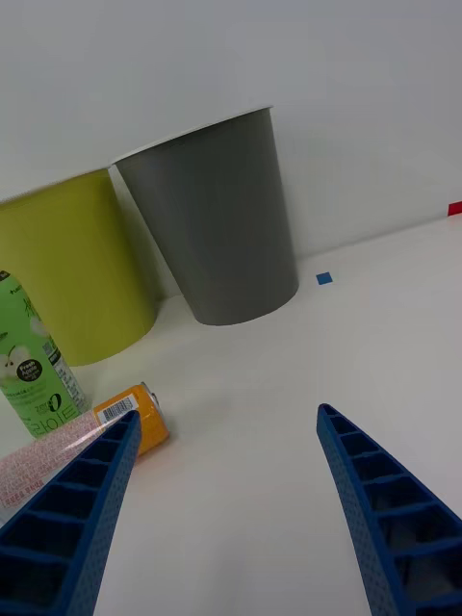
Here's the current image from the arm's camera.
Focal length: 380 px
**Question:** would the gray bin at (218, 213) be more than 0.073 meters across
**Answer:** Yes

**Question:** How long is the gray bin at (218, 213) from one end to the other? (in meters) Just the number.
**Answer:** 0.23

